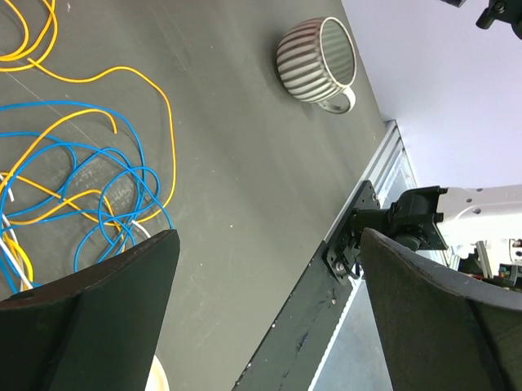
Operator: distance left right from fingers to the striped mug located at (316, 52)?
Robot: Roughly 56 mm right for the striped mug located at (316, 52).
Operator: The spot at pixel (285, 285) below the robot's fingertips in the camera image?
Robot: Yes.
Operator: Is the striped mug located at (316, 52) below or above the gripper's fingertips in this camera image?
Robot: The striped mug located at (316, 52) appears above the gripper's fingertips in the camera image.
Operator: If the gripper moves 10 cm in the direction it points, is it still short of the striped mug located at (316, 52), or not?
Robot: yes
